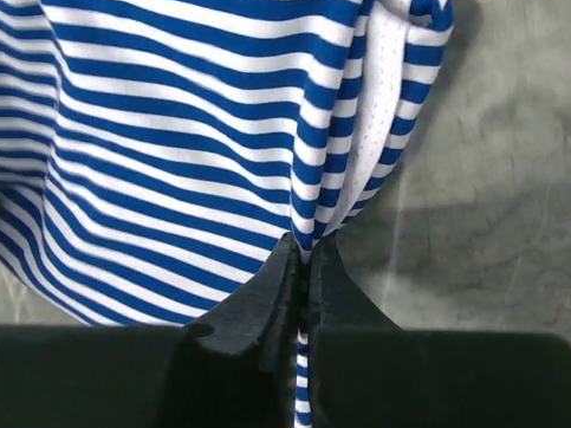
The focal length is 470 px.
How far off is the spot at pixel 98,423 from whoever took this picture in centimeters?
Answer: About 3 centimetres
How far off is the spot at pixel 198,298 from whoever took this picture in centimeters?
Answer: About 19 centimetres
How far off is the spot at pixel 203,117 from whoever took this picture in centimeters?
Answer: About 15 centimetres
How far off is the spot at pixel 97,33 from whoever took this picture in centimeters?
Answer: About 16 centimetres
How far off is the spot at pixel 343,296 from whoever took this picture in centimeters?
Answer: About 9 centimetres
